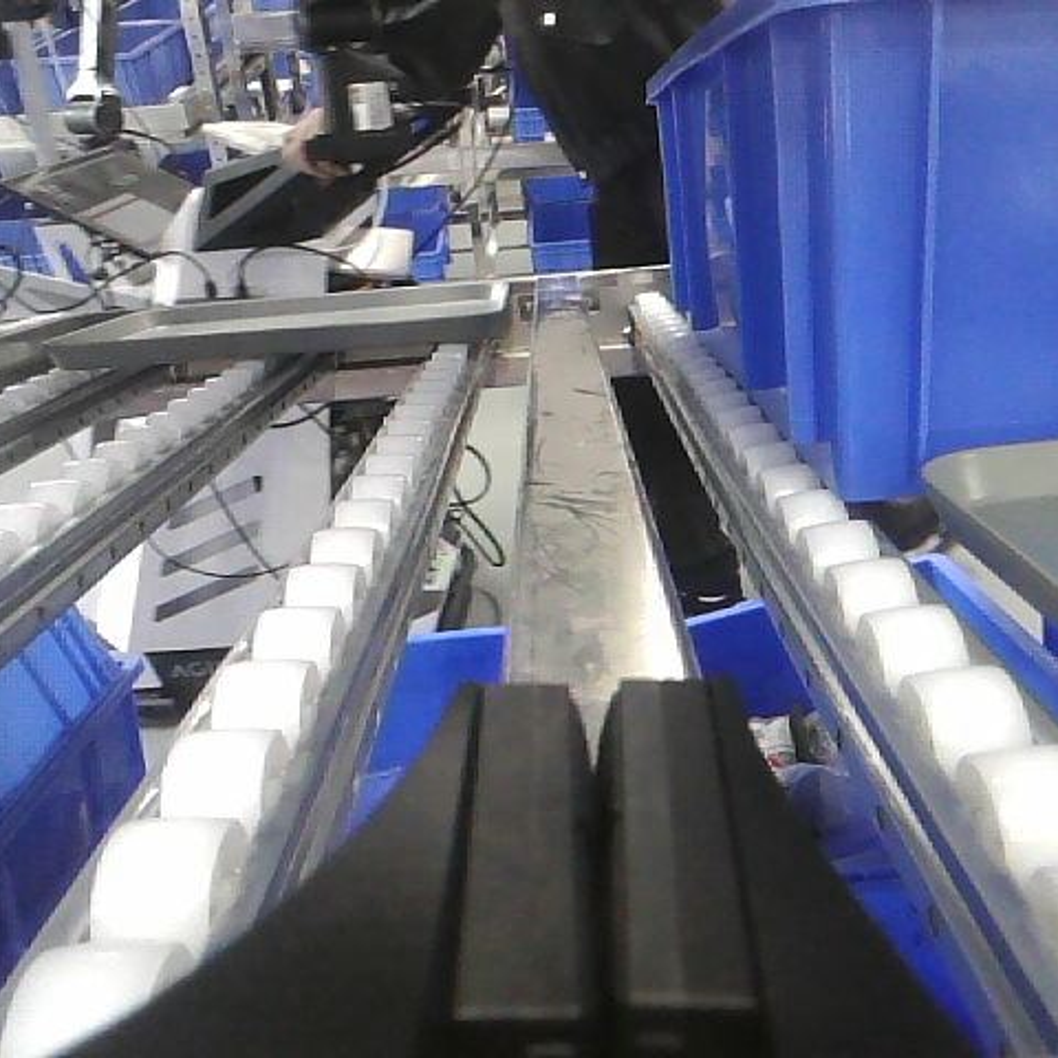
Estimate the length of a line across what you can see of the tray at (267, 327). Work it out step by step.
Physical size ≈ 33.2 cm
Edge pixels: (46, 345), (503, 309)
Size in the image = √((503 - 46)² + (345 - 309)²) = 458 px
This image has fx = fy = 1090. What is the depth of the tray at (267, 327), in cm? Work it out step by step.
Distance = focal length · physical size / size in the image = 1090 · 33.2 / 458 = 79.0 cm
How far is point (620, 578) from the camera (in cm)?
26.9
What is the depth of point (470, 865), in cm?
8.3
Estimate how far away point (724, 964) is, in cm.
7.2
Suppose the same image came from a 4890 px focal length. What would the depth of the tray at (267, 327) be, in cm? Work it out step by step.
Distance = focal length · physical size / size in the image = 4890 · 33.2 / 458 = 354.5 cm
